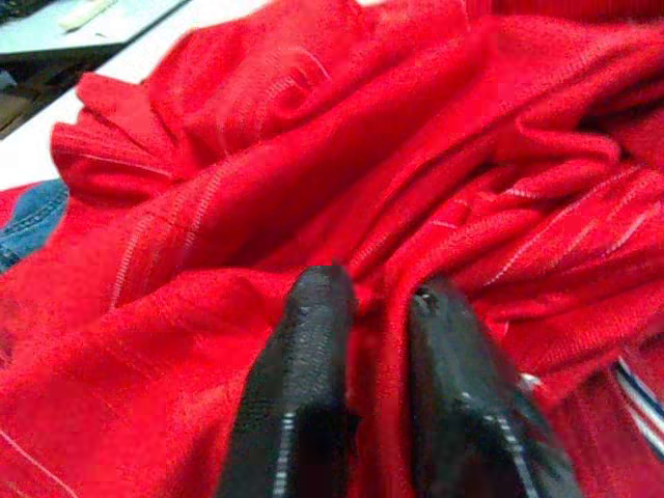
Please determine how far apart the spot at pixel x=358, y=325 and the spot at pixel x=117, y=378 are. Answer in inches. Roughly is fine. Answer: 2 in
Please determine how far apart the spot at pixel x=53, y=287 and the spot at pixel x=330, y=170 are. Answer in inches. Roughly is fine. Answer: 3 in
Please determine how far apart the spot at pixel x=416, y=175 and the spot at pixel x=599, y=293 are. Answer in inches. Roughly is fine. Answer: 2 in
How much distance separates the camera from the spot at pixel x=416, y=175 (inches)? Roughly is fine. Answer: 4 in
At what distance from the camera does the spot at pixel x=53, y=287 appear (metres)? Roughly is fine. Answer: 0.12 m
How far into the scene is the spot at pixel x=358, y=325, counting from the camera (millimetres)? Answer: 94 mm
